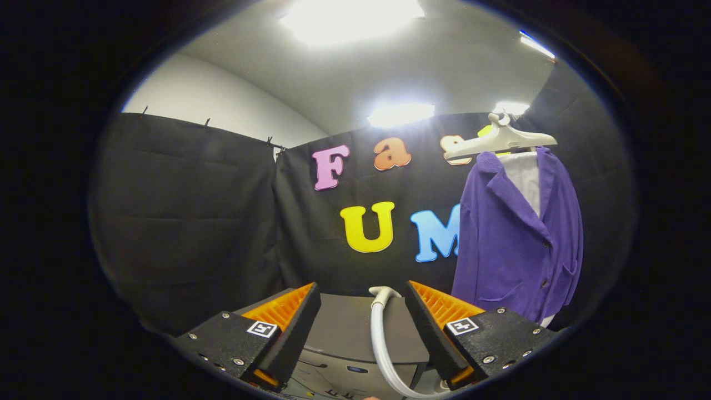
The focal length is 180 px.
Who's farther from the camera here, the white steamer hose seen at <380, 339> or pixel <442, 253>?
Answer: pixel <442, 253>
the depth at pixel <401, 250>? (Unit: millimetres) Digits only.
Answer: 896
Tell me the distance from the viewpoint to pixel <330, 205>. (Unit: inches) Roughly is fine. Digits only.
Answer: 42
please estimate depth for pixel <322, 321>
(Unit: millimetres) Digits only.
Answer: 357
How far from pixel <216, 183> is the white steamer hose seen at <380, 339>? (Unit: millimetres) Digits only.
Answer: 1039
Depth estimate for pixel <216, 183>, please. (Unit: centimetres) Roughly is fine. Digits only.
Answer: 75
